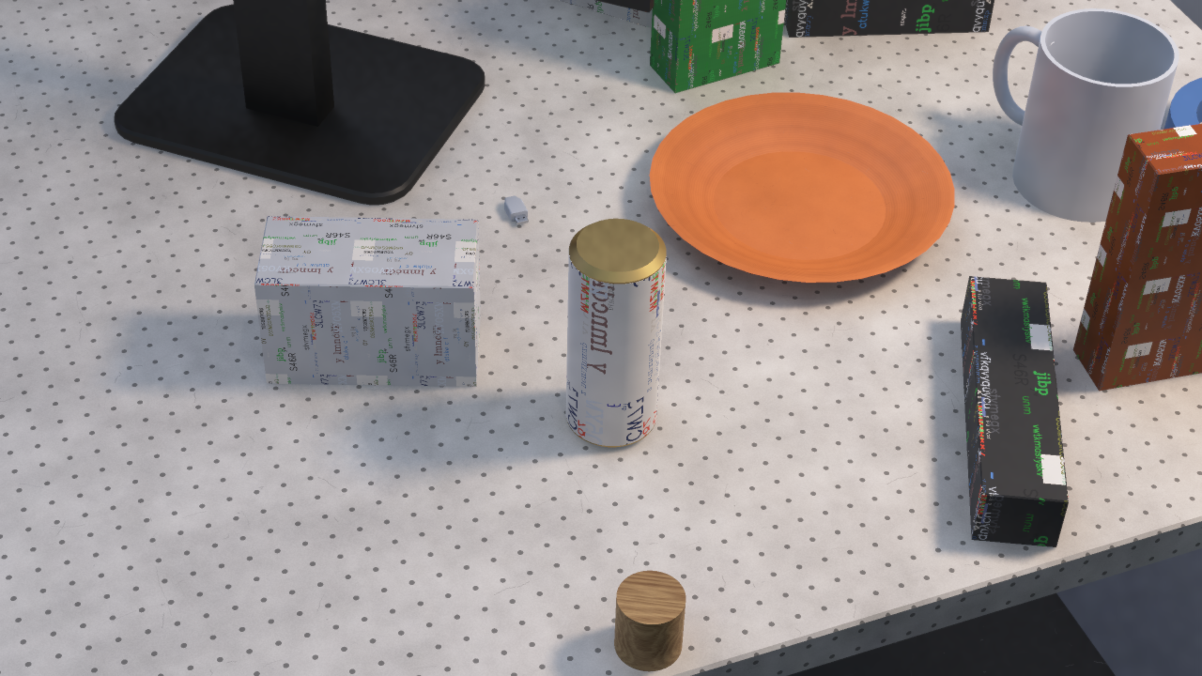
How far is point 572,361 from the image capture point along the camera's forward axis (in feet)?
3.666

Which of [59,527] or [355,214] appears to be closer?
[59,527]

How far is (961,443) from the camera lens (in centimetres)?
115.9

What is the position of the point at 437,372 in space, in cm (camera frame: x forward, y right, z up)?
(117.5, -9.7, -2.0)

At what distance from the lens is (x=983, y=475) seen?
108.8cm

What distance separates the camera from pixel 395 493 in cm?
112.0

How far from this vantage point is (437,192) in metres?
1.318

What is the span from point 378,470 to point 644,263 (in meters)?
0.201

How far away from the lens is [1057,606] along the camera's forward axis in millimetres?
2285

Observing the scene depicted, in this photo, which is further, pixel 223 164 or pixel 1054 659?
pixel 1054 659

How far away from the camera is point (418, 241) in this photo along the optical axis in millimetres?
1158

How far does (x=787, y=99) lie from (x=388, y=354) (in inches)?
14.52

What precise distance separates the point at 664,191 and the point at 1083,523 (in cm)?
35.3

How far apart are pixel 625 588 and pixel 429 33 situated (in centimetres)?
57.3

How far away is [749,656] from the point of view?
1043 millimetres

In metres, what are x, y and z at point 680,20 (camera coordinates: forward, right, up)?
(1.364, 0.054, 0.218)

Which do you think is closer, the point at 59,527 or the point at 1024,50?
the point at 59,527
